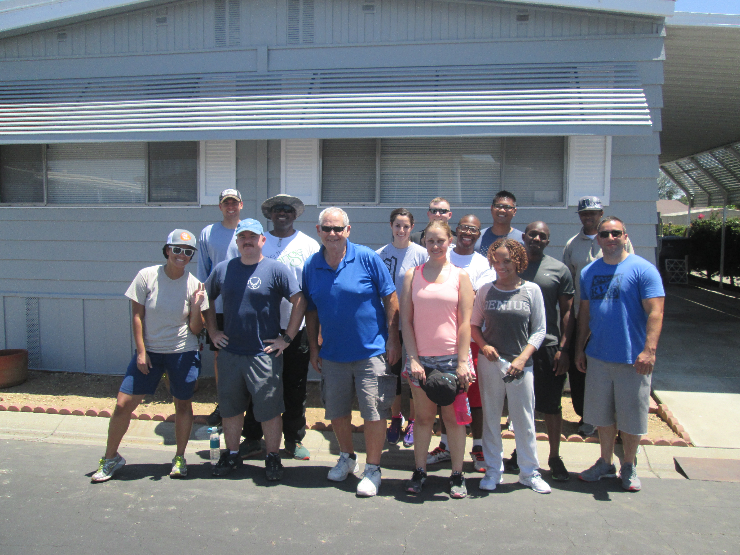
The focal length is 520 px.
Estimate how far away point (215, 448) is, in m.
3.959
